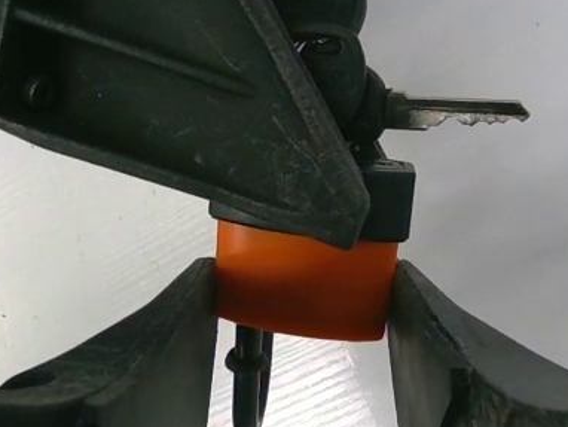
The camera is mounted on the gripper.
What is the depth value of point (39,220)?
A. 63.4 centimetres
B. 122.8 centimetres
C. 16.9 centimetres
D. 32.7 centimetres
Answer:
D
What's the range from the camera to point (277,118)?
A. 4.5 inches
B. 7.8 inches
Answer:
A
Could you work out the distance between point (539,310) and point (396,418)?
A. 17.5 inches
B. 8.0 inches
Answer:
B
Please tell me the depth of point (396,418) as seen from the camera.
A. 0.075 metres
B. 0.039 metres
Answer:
A
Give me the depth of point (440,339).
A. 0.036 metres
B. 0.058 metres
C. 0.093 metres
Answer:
C
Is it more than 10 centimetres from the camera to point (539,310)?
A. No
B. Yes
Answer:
B
